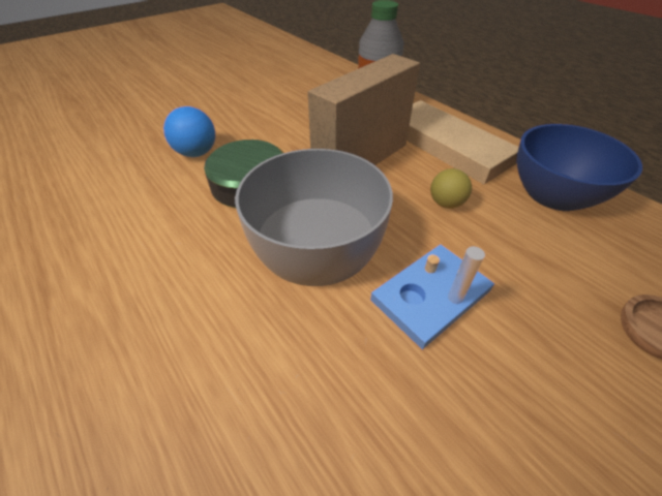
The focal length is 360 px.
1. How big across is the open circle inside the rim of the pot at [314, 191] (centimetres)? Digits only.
12
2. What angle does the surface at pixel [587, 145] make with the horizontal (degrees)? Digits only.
76
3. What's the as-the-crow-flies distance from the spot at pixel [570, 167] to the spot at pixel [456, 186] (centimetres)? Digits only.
16
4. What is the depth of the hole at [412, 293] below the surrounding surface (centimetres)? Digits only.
1
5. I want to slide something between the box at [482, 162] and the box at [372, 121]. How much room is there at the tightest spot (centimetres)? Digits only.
1
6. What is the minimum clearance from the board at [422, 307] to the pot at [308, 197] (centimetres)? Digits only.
2
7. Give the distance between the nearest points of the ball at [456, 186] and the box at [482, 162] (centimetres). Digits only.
4
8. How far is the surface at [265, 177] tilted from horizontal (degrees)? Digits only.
87
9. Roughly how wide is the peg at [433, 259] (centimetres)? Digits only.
1
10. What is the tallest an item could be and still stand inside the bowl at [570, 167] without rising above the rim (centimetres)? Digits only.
5
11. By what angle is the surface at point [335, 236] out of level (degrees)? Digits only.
0
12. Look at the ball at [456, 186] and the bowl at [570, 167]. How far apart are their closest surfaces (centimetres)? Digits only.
5
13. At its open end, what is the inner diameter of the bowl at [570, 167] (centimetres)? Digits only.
10
